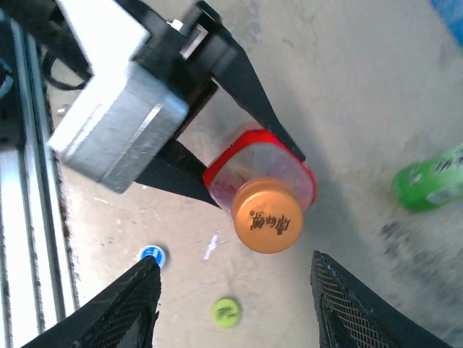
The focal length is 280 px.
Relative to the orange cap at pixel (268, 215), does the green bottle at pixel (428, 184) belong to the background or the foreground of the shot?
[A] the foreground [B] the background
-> B
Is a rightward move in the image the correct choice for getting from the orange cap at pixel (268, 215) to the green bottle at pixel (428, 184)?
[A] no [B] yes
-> B
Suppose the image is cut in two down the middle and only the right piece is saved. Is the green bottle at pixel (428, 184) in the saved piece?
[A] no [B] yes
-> B
